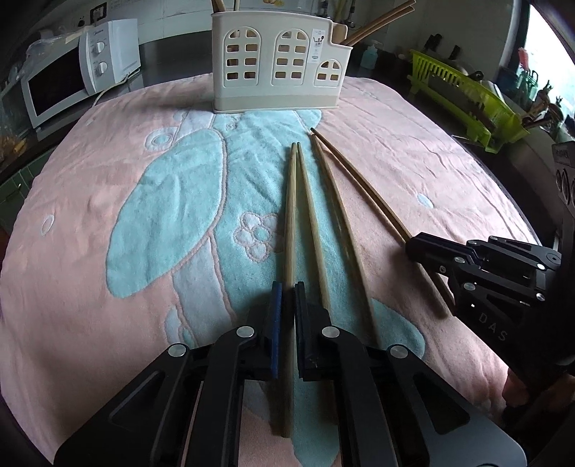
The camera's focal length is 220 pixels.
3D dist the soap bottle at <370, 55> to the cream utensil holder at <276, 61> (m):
0.89
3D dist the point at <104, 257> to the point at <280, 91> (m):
0.28
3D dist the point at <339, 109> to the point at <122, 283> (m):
0.35
